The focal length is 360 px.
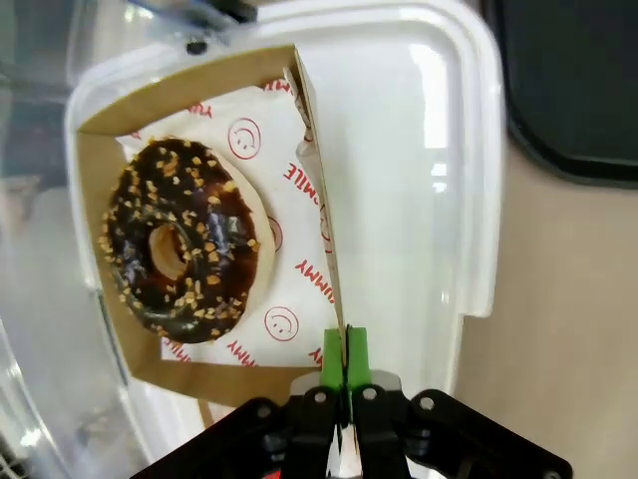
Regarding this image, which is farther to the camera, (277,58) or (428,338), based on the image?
(428,338)

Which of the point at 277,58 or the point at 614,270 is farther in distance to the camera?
the point at 614,270

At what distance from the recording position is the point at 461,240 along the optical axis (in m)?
0.189

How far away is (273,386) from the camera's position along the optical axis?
0.566 ft

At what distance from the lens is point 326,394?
0.101 metres

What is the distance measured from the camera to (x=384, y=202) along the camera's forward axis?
0.683 ft

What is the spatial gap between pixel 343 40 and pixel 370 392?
0.180m

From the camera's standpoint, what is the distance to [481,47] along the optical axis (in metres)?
0.153

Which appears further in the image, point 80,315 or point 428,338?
point 80,315

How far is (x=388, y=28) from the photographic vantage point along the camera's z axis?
0.171 metres

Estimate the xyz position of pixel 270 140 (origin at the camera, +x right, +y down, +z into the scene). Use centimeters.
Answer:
(-2.0, -4.4, 14.8)

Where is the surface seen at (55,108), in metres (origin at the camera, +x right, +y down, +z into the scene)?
(-0.228, -0.118, 0.238)

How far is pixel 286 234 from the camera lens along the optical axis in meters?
0.159

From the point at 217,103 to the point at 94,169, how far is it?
79 mm

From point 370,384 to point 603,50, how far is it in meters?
0.235

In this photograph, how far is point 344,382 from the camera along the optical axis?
0.366 ft

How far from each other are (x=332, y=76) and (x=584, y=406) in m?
0.302
